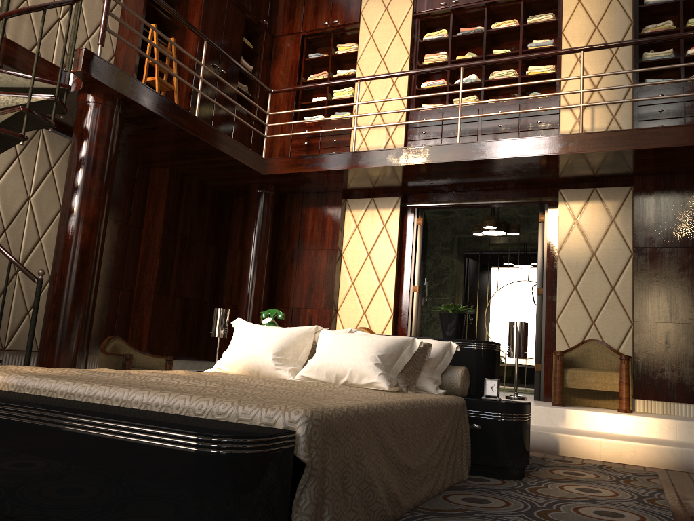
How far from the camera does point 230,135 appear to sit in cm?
637

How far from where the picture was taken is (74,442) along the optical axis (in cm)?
143

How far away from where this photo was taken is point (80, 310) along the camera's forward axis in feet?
13.1

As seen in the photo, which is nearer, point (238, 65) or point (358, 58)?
point (238, 65)

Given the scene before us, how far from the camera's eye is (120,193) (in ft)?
18.2

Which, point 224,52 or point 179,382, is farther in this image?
point 224,52

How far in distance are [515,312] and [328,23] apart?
4.01 meters

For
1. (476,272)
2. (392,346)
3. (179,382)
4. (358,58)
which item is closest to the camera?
(179,382)

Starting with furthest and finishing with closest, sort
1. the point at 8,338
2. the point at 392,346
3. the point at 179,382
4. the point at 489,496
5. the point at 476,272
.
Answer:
1. the point at 476,272
2. the point at 8,338
3. the point at 392,346
4. the point at 489,496
5. the point at 179,382

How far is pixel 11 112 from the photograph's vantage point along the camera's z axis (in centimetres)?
361

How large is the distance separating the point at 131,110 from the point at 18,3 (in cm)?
127

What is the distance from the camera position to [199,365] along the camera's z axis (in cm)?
623

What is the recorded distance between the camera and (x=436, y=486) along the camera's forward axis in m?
2.37

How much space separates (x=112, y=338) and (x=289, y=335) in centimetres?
257

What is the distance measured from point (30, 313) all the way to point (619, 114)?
5186mm

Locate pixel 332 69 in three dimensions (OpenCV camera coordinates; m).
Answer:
(-0.17, -2.16, 6.81)

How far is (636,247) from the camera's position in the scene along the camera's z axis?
16.2 ft

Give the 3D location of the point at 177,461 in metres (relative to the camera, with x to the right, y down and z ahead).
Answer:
(-0.37, 0.43, 1.30)

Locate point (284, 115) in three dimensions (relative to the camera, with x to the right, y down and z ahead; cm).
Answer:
(-71, -164, 683)

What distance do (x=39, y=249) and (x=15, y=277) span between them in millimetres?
303

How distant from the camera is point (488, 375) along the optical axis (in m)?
3.20

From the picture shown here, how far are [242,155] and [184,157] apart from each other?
525mm

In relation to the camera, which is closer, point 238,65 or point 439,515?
point 439,515
